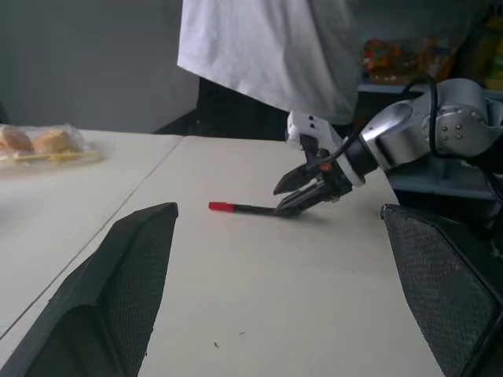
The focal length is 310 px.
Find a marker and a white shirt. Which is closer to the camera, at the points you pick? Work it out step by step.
Marker: at (247, 209), depth ≈ 41.1 cm
White shirt: at (267, 47), depth ≈ 69.9 cm
Compare the depths: 41.1 < 69.9
Closer to the camera: marker
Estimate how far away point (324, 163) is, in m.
0.352
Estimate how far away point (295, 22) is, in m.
0.676
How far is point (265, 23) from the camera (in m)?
0.681
